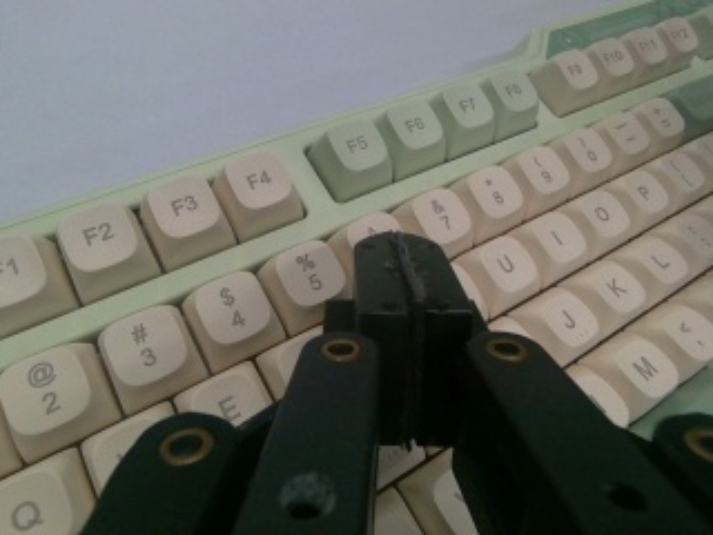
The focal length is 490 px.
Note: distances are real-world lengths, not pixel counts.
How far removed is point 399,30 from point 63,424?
20.6 centimetres

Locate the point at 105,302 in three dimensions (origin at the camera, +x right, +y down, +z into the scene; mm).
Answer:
(-55, 8, 104)

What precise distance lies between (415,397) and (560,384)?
0.074ft

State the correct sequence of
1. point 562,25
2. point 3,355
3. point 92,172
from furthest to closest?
1. point 562,25
2. point 92,172
3. point 3,355

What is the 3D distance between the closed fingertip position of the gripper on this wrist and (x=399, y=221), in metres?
0.02

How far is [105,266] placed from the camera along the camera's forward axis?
10.0 centimetres

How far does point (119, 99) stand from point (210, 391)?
13.0 cm

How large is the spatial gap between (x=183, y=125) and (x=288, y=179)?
7.6 cm

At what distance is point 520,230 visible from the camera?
0.13m

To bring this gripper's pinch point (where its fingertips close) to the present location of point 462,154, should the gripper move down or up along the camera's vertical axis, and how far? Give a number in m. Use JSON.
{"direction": "up", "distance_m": 0.036}

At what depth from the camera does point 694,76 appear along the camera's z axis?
7.26 inches

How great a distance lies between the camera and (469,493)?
7.6 centimetres

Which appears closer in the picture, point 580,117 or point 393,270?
point 393,270

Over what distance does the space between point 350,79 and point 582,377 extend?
14.5cm

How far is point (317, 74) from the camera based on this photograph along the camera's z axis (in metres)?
0.20

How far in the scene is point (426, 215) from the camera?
12.3 cm

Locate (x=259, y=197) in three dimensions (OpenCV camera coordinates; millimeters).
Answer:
(-23, -17, 115)

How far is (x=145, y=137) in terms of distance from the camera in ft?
0.55

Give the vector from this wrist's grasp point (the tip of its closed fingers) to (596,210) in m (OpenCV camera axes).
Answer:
(0.061, -0.018, 0.026)

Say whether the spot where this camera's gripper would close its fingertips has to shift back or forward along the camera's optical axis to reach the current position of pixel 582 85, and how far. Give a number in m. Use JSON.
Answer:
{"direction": "forward", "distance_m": 0.046}

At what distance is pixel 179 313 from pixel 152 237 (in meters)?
0.02

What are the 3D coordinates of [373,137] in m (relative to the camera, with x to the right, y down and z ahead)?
(0.004, -0.035, 0.129)

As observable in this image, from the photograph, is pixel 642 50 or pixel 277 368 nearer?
pixel 277 368

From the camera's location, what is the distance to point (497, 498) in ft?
0.22

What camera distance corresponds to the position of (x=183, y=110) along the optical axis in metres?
0.18

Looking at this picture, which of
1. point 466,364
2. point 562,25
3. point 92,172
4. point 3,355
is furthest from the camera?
point 562,25

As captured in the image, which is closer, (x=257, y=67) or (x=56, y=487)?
(x=56, y=487)
